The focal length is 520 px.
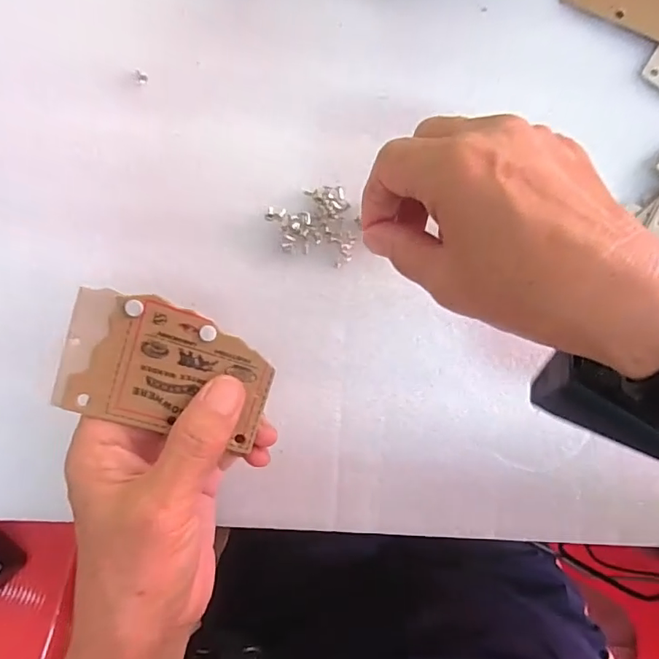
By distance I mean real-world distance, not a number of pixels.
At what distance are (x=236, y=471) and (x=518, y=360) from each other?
0.17 m

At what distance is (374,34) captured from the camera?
34.0cm

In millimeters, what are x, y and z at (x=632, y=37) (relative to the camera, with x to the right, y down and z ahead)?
(185, -173, 342)

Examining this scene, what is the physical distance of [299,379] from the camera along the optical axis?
28.6 centimetres

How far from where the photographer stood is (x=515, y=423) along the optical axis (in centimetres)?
28.3

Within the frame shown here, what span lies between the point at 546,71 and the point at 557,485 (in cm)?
24.8

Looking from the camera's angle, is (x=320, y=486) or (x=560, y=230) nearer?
(x=560, y=230)

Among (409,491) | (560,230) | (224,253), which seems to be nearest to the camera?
(560,230)

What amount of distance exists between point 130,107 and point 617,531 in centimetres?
36.1

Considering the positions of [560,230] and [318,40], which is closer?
[560,230]

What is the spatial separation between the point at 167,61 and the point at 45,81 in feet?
0.22

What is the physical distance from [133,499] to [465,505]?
6.78 inches

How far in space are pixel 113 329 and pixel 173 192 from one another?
12.0 centimetres

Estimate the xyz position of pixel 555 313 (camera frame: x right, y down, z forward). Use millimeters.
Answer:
(80, -4, 183)

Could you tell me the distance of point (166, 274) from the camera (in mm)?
299

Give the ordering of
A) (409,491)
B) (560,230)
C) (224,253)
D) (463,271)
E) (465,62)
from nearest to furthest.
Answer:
1. (560,230)
2. (463,271)
3. (409,491)
4. (224,253)
5. (465,62)

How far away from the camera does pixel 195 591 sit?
21.7cm

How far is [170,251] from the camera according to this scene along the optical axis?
302mm

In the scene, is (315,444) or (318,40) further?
(318,40)

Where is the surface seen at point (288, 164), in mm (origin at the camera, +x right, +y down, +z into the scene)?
(-23, -92, 319)

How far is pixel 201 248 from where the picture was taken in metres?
0.30

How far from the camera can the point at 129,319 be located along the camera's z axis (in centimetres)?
21.8

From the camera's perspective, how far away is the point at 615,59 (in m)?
0.34
